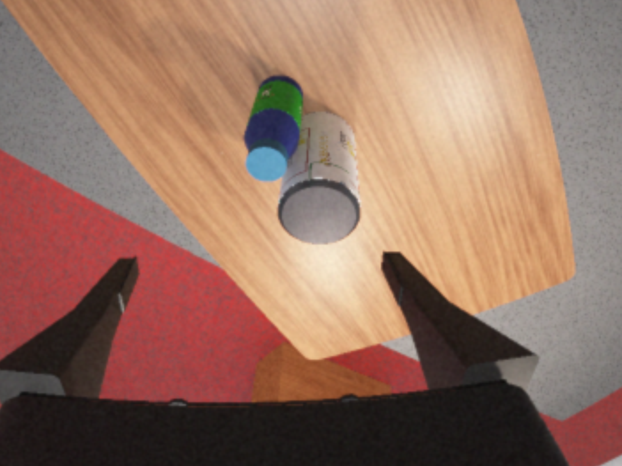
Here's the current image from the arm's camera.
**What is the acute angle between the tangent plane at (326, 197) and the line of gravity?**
89 degrees.

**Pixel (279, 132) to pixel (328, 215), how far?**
7 cm.

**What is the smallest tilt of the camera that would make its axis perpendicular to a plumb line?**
49 degrees.

